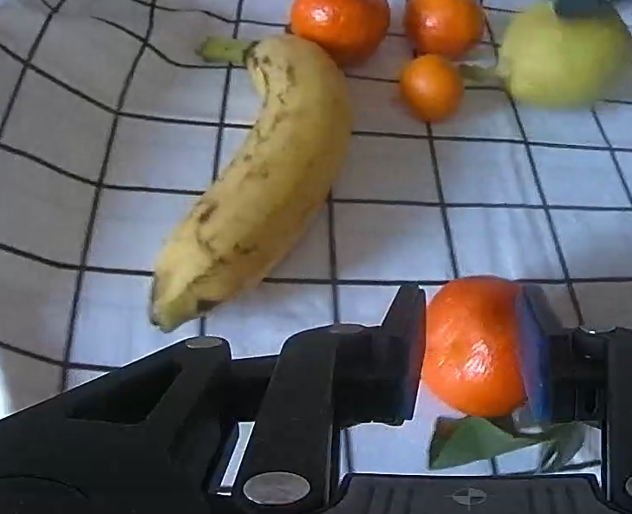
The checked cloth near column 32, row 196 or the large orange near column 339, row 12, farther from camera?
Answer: The large orange
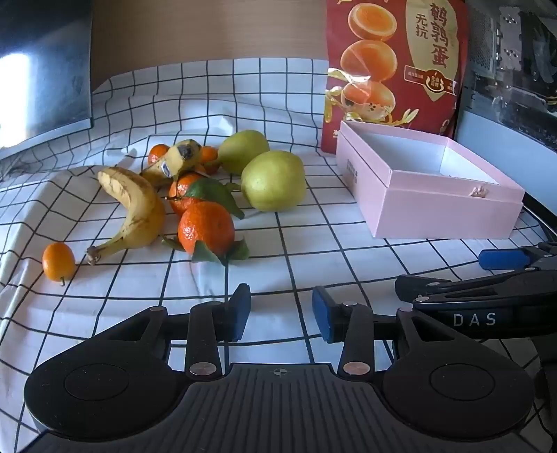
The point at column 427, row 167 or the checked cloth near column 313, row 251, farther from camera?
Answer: The point at column 427, row 167
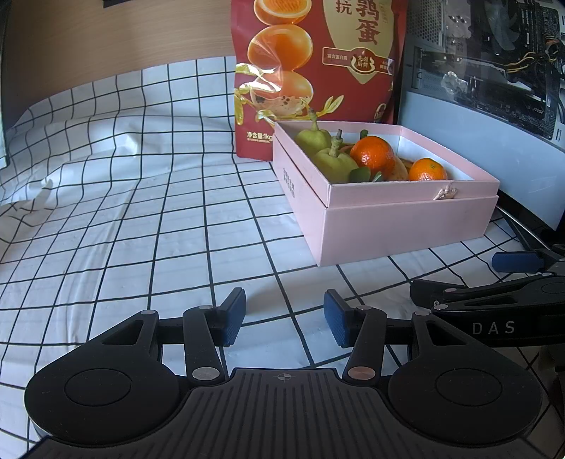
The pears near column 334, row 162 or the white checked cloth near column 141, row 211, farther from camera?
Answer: The white checked cloth
